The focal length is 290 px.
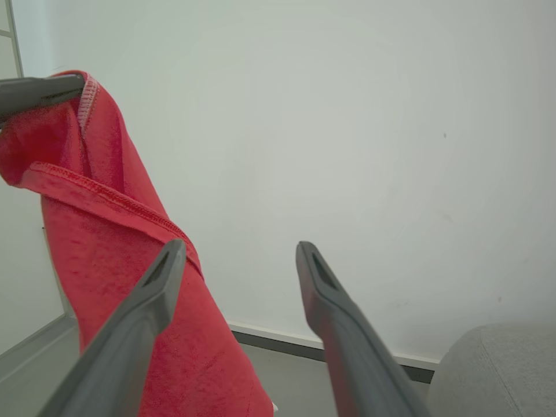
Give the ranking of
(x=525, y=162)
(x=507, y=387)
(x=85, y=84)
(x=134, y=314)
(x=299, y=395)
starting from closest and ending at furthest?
(x=134, y=314), (x=85, y=84), (x=507, y=387), (x=525, y=162), (x=299, y=395)

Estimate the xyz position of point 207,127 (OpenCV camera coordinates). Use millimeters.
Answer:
(-181, -205, 718)

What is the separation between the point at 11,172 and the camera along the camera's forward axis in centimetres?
13.9

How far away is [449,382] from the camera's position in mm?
422

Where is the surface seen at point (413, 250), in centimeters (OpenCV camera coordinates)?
(29.7, 9.4, 65.6)

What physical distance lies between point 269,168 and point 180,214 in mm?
299

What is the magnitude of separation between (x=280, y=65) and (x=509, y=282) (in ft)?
2.19

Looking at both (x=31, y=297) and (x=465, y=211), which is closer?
(x=465, y=211)

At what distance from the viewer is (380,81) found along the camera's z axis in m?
0.60

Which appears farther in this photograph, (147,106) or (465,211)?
(147,106)

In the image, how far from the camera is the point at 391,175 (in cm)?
63.4

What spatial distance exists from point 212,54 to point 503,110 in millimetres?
601

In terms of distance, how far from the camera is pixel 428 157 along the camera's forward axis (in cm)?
60.9

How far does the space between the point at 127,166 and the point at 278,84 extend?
1.820ft

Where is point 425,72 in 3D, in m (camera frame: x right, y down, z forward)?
(0.276, -0.255, 0.578)

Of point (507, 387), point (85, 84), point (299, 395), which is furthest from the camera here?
point (299, 395)

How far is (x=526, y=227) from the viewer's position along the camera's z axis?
0.59 metres

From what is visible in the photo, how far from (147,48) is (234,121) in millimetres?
298

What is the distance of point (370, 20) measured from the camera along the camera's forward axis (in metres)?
0.58

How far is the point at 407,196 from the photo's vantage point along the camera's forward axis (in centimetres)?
63.5

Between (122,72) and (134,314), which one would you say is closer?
(134,314)

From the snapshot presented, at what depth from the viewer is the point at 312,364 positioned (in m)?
0.77

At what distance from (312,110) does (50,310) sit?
94.0 centimetres
